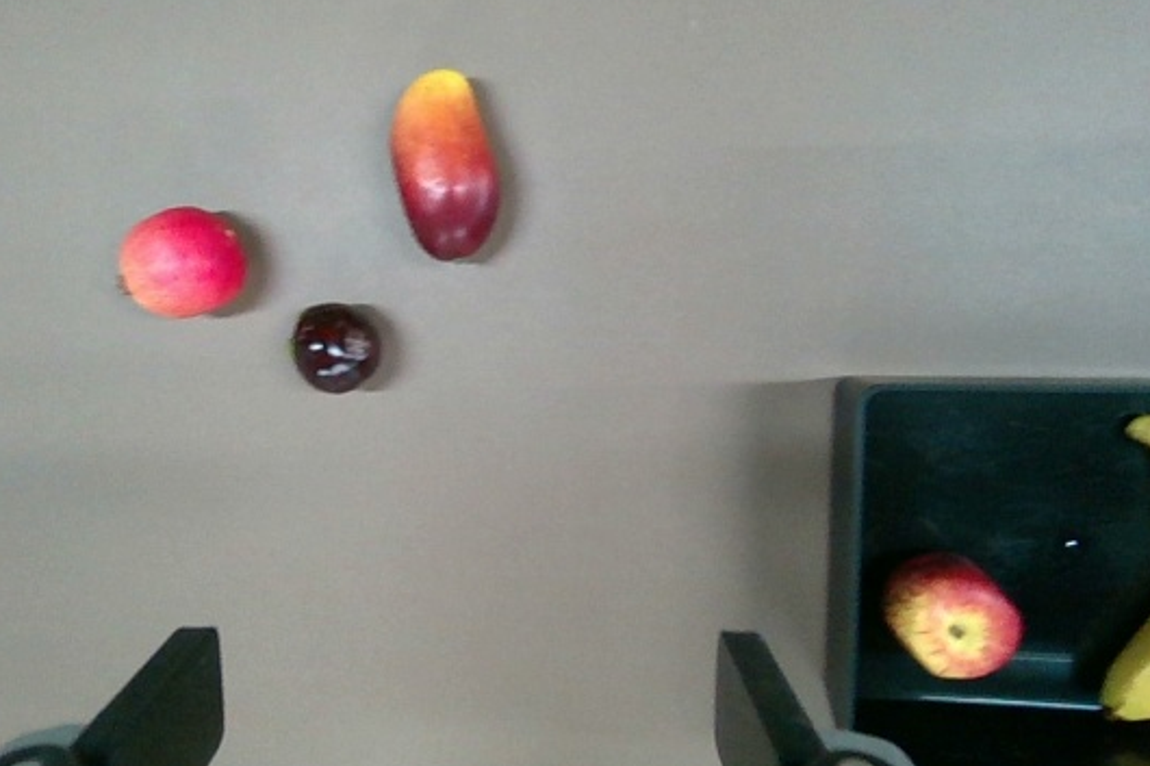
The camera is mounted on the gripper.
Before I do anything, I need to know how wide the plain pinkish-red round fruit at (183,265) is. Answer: 0.080 m
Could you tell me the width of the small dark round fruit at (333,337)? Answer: 0.061 m
